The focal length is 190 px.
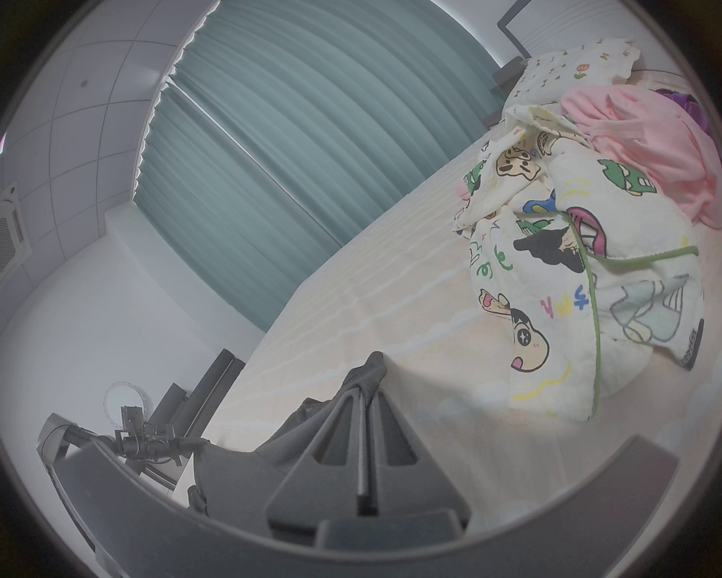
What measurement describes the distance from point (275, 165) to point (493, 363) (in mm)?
1665

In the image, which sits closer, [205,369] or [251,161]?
[251,161]

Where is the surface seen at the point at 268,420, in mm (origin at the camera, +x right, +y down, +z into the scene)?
(-164, 236, 289)

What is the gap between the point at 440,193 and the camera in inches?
20.58

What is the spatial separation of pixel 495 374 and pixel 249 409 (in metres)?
0.511

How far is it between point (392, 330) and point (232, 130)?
1.850 meters

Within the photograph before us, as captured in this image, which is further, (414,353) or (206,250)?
(206,250)

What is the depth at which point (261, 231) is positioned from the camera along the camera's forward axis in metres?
1.584

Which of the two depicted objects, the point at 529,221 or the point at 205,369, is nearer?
the point at 529,221

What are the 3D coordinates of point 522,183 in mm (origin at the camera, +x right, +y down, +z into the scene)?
(146, -95, 130)

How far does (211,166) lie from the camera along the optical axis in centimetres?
123.8

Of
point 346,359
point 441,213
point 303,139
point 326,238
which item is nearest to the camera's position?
point 346,359

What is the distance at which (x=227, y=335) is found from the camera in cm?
195.3

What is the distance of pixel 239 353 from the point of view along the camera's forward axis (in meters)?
1.968

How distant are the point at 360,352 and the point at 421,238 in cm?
25.7

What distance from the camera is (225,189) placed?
53.34 inches

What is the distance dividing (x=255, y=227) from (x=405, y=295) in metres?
1.728

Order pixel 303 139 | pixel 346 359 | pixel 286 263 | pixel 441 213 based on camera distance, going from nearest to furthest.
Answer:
1. pixel 346 359
2. pixel 441 213
3. pixel 303 139
4. pixel 286 263

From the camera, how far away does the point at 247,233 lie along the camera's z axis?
1.596m

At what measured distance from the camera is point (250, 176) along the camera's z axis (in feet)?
4.258

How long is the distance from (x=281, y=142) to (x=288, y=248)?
2.859 feet

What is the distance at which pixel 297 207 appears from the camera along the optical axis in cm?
143.1

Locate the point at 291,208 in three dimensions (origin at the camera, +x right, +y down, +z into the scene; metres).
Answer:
(-0.546, -0.640, 1.442)
